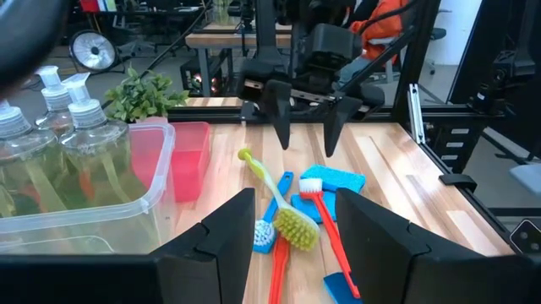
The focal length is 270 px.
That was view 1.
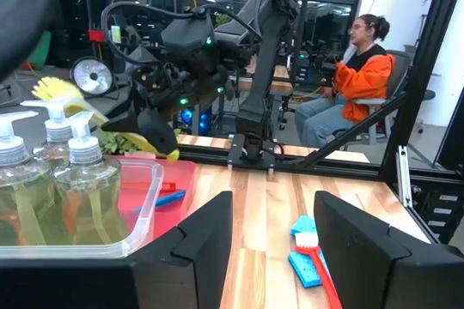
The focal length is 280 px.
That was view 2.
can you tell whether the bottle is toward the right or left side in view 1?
Left.
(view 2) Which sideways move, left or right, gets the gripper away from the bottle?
Right.
